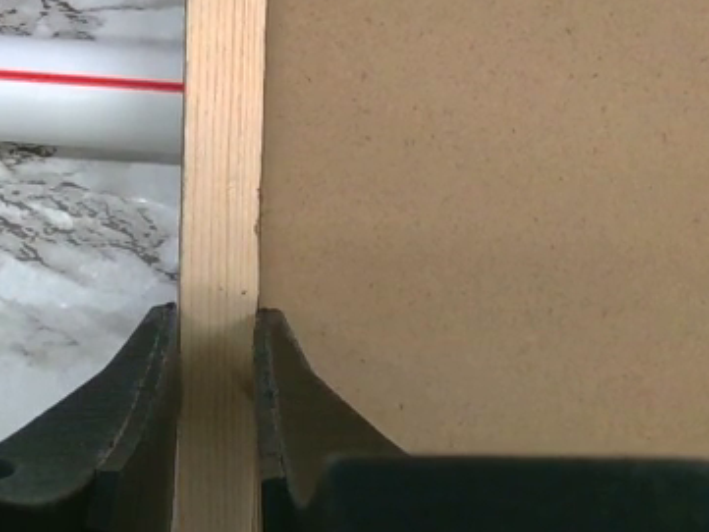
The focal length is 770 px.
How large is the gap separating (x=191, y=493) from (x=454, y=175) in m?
0.08

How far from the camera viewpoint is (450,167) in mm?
163

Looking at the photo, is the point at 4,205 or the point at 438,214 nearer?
the point at 438,214

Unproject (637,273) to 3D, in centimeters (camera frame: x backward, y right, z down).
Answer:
(-17.5, 6.0, 0.1)

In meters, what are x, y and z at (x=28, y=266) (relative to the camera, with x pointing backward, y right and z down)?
(-0.186, -0.082, 0.000)

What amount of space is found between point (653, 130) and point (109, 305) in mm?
133

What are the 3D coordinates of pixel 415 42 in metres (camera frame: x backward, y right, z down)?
(-0.159, 0.012, -0.046)

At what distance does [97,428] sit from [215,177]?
0.198 feet

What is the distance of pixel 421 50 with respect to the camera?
0.522 feet

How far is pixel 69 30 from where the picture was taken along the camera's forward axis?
18.9cm

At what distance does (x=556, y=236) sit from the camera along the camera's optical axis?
17.0cm

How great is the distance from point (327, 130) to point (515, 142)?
40 millimetres

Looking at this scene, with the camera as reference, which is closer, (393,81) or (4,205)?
(393,81)

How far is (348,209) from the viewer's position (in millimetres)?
159

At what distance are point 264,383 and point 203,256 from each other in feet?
0.12

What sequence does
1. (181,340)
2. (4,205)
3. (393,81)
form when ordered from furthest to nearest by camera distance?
(4,205) → (393,81) → (181,340)

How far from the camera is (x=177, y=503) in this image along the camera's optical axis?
0.461 feet

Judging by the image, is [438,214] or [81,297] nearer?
[438,214]

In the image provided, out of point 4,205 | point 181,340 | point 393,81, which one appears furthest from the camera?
point 4,205

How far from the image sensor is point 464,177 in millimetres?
164

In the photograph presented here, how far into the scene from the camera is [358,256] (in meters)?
0.16

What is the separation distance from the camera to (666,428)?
18.2 cm

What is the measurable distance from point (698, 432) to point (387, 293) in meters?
0.08
